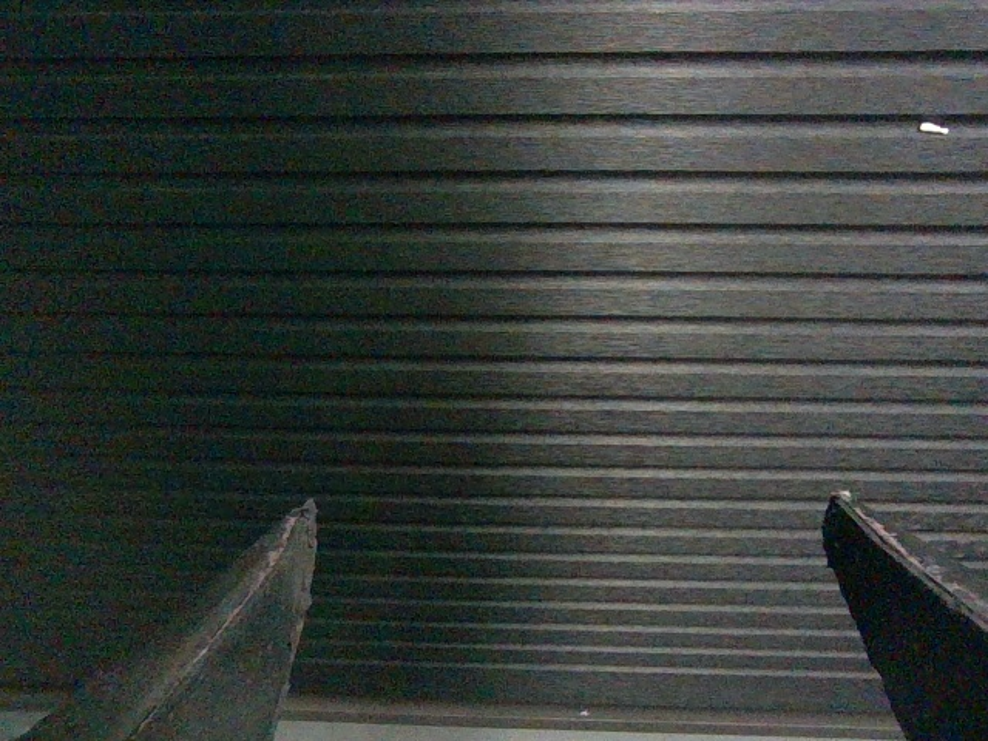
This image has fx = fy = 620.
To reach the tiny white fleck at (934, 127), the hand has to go right.
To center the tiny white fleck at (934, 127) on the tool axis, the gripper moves 167 millimeters right and 33 millimeters up.
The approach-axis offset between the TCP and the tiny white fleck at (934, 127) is 203 millimeters.
